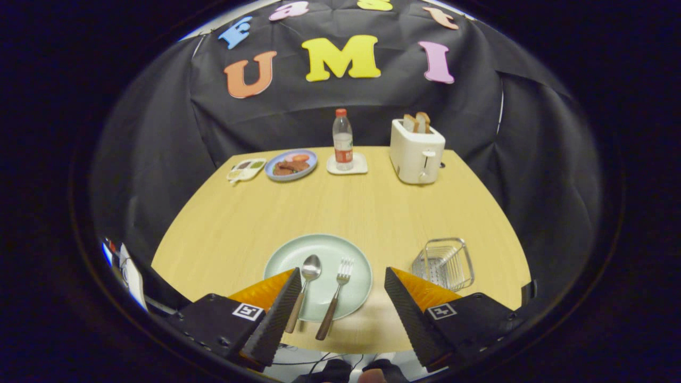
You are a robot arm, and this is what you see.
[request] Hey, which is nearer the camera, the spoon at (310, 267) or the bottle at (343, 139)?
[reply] It's the spoon.
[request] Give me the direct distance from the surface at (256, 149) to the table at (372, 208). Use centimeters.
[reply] About 77.7 centimeters apart.
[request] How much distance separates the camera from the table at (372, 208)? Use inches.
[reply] 16.8 inches, roughly.
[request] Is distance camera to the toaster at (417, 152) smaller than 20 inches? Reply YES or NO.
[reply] YES
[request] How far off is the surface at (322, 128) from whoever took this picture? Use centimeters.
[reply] 77.2 centimeters or so.
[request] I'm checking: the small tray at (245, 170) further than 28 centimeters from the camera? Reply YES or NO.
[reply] YES
